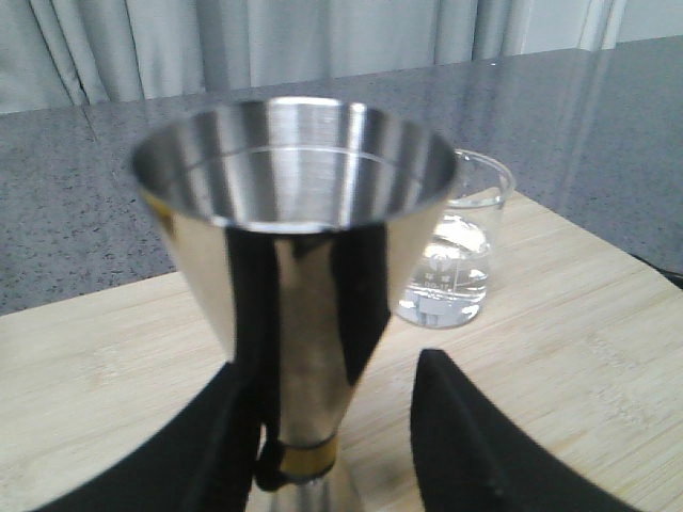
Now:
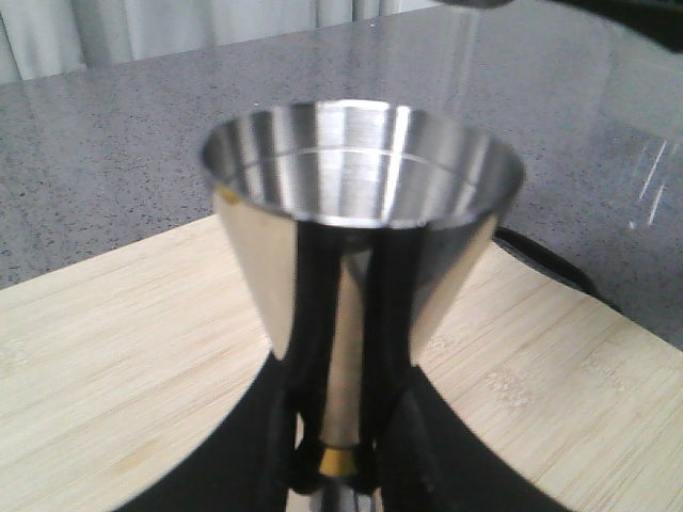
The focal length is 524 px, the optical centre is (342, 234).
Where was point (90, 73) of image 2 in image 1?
[209, 96]
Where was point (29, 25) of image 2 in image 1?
[157, 46]
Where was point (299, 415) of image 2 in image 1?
on the gripper
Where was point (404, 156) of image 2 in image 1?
moved
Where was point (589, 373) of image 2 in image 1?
out of view
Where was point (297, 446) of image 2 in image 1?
on the gripper
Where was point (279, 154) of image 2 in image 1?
moved
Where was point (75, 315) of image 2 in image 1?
[175, 326]
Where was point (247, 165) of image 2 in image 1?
moved
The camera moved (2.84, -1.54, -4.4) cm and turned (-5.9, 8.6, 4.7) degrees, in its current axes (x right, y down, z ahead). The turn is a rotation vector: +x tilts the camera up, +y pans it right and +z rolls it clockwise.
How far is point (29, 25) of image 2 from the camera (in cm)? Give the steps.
Match in image 1: (157, 46)
Lens distortion: small
With the camera's turn undone = (157, 46) rotated by (5.9, -8.6, -4.7) degrees = (33, -13)
Disparity in y = -13 - 25 = -38 px
Pixels from centre = -13 - 234 = -247 px
Depth = (focal length · move down - pixels from centre · move ahead) / disparity = (524 · (-1.54) - (-247) · (-4.4)) / (-38) = (-806.96 - 1086.8) / (-38) = -1893.76 / (-38) = 49.8 cm
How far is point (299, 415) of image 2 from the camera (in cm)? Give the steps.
Match in image 1: it moves with the camera, so can't triangulate
Depth by eye ≈ 8.5 cm
